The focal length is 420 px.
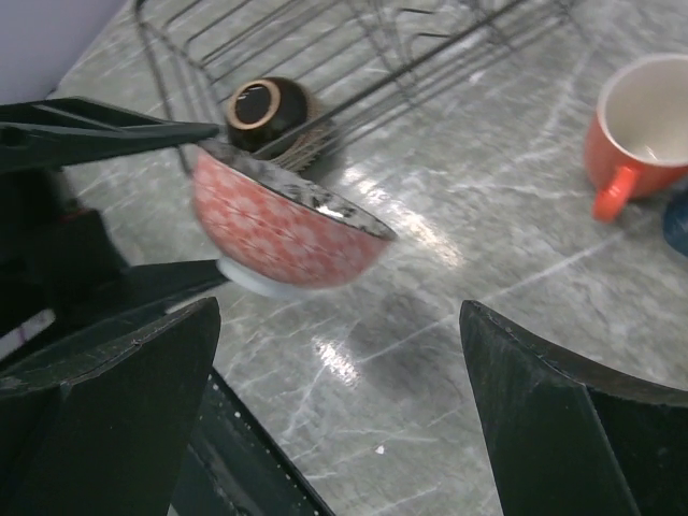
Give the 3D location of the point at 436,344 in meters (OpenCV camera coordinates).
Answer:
(0.079, 0.082, 0.393)

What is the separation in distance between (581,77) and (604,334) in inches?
9.65

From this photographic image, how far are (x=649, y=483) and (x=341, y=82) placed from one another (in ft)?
1.60

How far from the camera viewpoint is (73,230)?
215 mm

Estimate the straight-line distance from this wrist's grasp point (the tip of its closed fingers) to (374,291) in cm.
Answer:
27.3

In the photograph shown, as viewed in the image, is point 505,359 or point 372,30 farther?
point 372,30

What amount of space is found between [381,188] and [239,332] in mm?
216

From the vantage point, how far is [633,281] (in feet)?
1.17

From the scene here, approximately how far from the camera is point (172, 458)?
4.42 inches

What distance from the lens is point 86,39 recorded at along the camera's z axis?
0.66 metres

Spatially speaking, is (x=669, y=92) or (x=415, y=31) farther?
(x=415, y=31)

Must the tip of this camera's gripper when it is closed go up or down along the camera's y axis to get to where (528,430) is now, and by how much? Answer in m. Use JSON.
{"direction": "down", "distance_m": 0.019}

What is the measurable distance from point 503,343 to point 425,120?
37.8 cm

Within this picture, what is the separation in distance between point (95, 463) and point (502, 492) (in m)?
0.09

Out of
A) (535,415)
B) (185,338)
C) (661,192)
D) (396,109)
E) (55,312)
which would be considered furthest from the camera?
(396,109)

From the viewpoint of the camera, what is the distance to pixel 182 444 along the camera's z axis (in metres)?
0.12

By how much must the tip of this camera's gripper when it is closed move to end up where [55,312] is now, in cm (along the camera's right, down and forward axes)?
(-13.9, 0.9, 5.5)

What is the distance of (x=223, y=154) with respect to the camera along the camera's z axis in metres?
0.19

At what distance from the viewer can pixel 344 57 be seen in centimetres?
48.9

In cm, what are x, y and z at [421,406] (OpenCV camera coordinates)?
(6.4, 13.8, 38.5)

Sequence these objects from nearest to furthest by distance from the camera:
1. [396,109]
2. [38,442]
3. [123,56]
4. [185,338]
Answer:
[38,442] → [185,338] → [396,109] → [123,56]

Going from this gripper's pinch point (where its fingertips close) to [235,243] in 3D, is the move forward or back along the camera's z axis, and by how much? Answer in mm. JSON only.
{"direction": "forward", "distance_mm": 37}

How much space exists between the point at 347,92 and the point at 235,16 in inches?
8.30

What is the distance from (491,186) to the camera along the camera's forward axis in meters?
0.41

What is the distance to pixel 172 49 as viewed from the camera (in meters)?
0.57

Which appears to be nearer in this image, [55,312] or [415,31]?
[55,312]

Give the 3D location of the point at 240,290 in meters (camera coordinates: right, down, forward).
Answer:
(-0.123, 0.038, 0.465)
